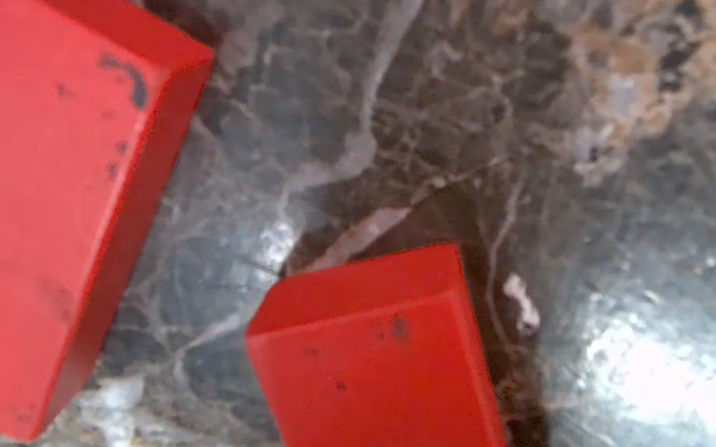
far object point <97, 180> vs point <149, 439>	point <149, 439>
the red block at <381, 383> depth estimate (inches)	3
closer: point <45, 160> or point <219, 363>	point <45, 160>
